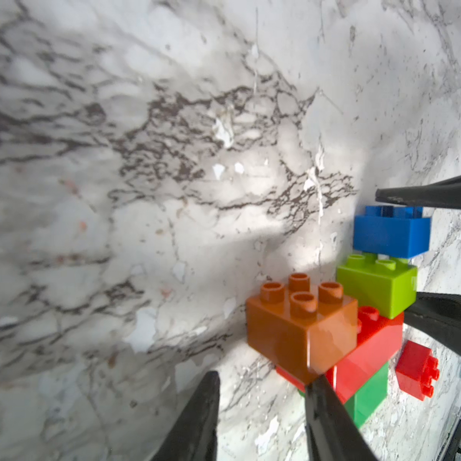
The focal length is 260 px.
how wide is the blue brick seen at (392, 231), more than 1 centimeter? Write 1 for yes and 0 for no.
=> 1
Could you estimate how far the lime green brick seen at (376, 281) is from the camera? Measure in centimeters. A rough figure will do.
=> Depth: 12 centimeters.
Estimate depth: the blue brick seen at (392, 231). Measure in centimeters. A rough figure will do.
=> It's roughly 13 centimeters from the lens.
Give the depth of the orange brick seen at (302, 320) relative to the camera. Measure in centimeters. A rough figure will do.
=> I'd estimate 8 centimeters.
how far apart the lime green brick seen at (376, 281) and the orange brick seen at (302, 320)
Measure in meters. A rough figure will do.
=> I get 0.06 meters.
